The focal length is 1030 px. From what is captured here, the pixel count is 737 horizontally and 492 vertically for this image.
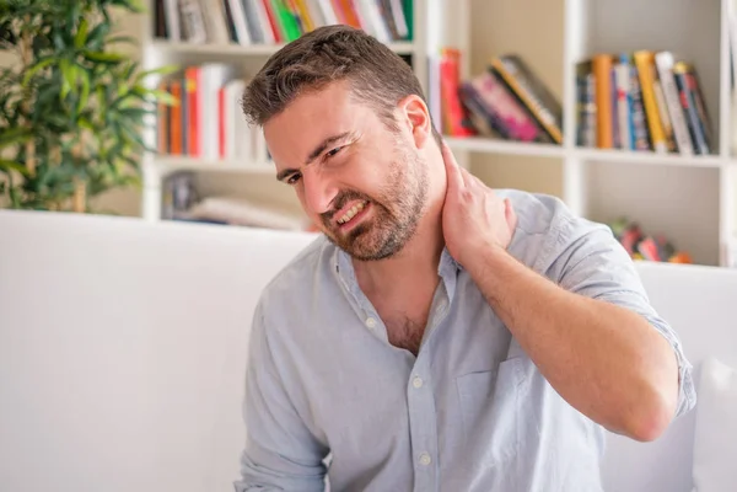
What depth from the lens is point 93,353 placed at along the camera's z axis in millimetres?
2004

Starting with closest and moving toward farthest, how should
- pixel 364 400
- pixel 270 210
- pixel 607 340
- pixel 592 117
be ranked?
pixel 607 340, pixel 364 400, pixel 592 117, pixel 270 210

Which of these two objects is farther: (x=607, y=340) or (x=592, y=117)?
(x=592, y=117)

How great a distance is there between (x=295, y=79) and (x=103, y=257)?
0.78 meters

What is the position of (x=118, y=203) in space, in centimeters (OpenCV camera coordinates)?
(-99, -17, 407)

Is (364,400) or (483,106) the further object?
(483,106)

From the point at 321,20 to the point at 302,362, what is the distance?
211 cm

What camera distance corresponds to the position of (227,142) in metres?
3.70

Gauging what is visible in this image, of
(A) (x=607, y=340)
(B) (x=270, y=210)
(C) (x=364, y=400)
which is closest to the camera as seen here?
(A) (x=607, y=340)

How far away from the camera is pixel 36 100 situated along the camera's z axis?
3039 millimetres

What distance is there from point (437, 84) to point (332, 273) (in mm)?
1888

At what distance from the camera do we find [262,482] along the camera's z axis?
1620 mm

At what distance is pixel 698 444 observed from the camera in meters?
1.55

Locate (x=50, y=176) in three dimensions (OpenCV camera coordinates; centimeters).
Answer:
(-96, -21, 313)

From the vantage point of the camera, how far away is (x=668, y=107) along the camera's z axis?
300cm

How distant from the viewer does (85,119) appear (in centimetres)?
309

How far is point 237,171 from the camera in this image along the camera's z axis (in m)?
4.00

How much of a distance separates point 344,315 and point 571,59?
183 cm

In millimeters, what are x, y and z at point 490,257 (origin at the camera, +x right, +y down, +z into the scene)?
(169, 16, 1425)

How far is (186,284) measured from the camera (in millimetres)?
1932

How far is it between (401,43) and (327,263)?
1.92 meters

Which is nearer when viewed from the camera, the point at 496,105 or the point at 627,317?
the point at 627,317

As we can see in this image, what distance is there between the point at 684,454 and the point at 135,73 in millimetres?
2681
